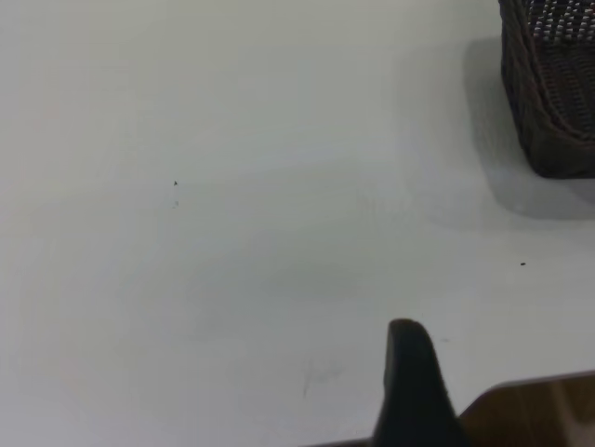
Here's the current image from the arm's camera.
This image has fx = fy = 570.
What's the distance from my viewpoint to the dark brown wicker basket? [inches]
Approx. 20.9 in
